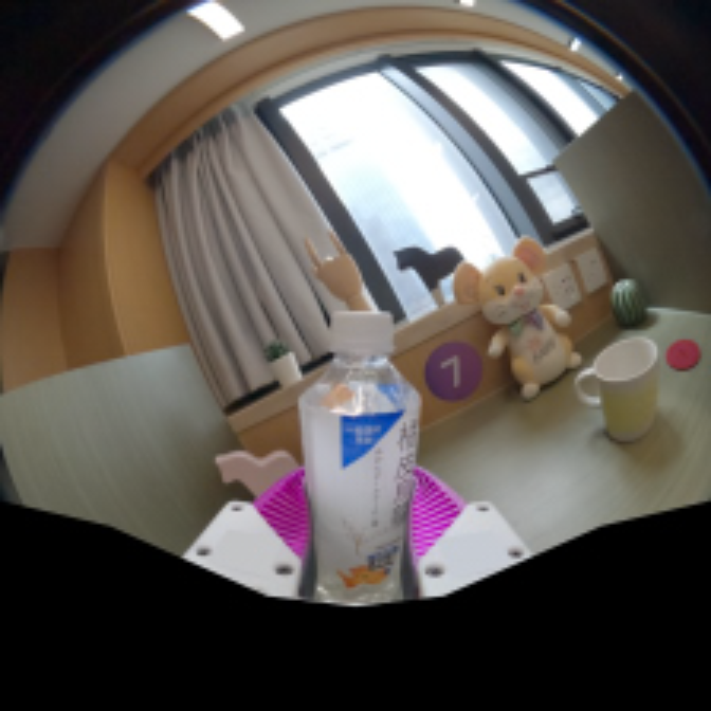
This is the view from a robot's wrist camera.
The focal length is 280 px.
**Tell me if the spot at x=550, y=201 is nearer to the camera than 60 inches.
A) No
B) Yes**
B) Yes

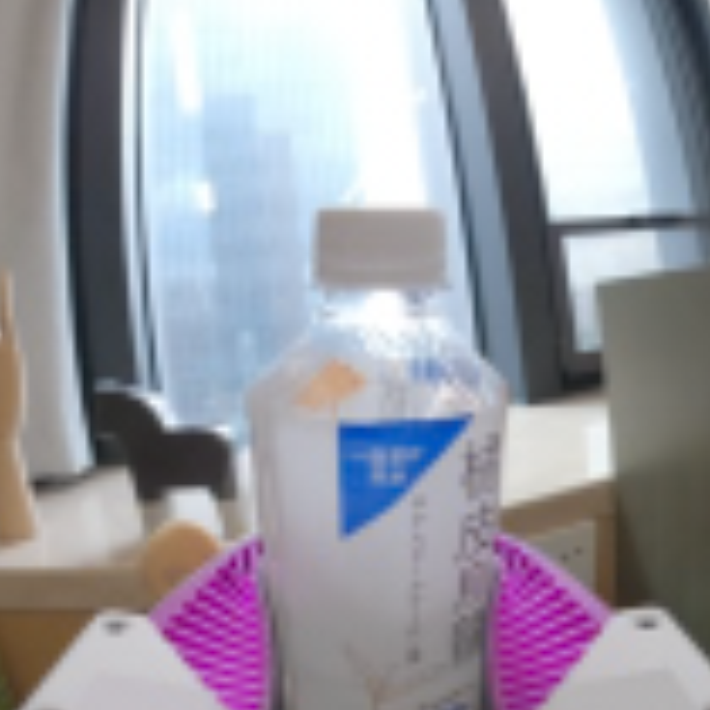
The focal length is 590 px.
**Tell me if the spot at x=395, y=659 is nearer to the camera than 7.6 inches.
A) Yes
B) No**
A) Yes

